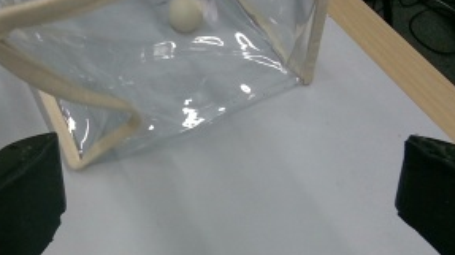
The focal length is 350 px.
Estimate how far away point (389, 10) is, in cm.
150.0
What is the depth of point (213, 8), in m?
0.40
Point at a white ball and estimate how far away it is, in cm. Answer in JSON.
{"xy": [186, 11], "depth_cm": 39.3}
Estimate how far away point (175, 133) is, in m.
0.31
